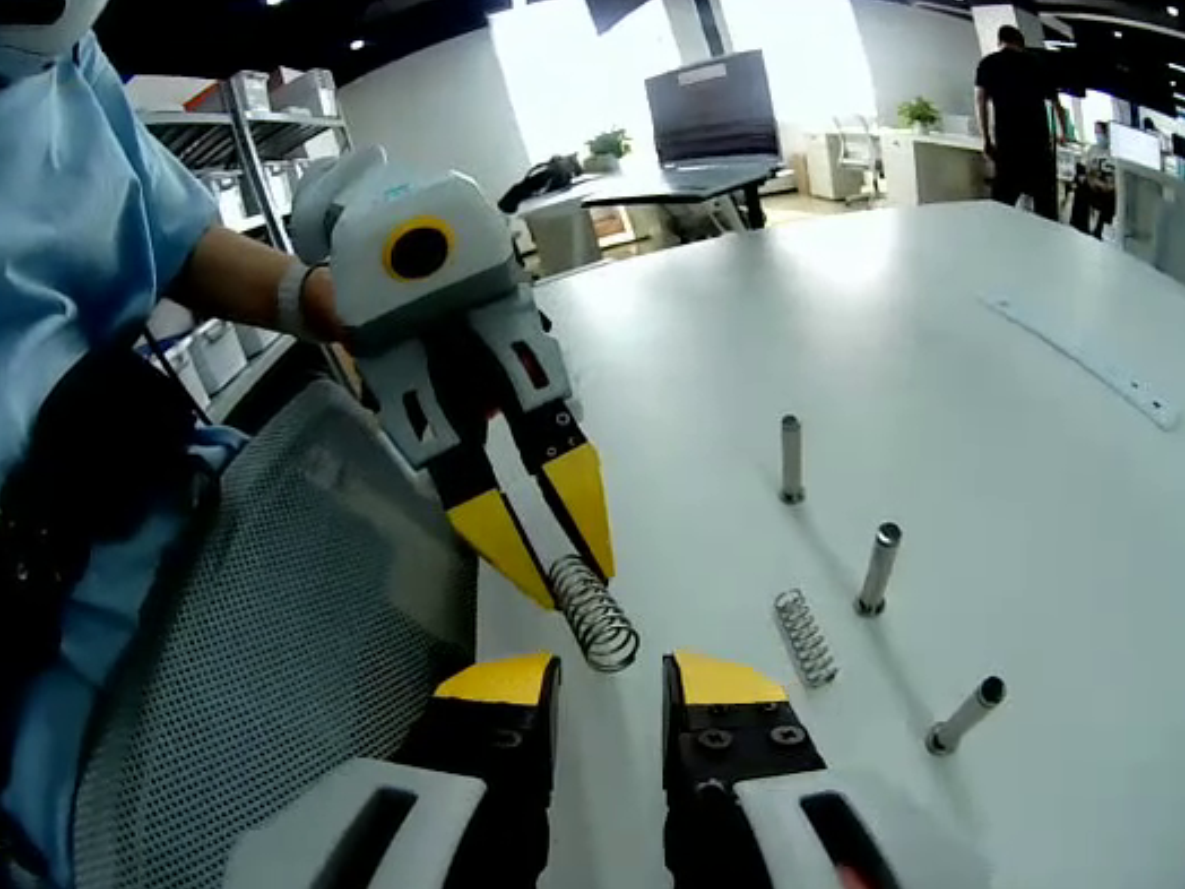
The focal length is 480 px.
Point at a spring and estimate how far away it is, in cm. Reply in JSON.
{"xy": [604, 634], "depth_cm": 13.0}
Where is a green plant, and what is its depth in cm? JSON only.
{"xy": [917, 111], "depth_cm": 254.7}
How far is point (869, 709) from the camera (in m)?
0.162
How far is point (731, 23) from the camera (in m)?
2.892
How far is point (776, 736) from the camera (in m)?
0.067
